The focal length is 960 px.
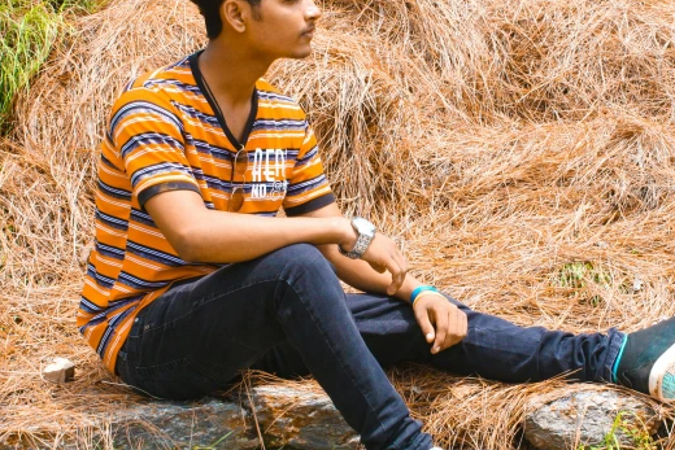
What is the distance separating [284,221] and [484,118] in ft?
7.55

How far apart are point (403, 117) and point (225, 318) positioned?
1997mm

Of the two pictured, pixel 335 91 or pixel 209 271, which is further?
pixel 335 91

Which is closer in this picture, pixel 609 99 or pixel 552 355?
pixel 552 355

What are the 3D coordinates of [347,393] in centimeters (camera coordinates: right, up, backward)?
(2, -40, -227)

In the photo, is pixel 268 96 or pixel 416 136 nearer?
pixel 268 96

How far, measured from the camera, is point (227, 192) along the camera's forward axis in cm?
252

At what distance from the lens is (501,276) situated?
10.7ft

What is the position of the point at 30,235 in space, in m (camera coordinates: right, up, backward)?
(-1.14, -0.04, -3.64)

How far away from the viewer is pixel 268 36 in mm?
2477

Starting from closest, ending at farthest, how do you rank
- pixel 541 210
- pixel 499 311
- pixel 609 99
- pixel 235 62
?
1. pixel 235 62
2. pixel 499 311
3. pixel 541 210
4. pixel 609 99

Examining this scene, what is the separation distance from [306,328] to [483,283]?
1127 millimetres

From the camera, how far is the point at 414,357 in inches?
108

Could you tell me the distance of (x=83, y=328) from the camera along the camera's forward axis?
267cm

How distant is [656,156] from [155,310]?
7.53 feet

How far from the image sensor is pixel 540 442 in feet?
8.24

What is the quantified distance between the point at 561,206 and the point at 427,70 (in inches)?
42.5

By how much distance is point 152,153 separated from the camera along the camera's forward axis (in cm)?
231

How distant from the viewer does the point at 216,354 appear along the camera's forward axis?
241 cm

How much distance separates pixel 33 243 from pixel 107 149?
128 centimetres

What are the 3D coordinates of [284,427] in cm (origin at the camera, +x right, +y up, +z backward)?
(-14, -55, -263)

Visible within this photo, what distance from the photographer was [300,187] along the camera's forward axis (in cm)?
270

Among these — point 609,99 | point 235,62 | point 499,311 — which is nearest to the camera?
point 235,62
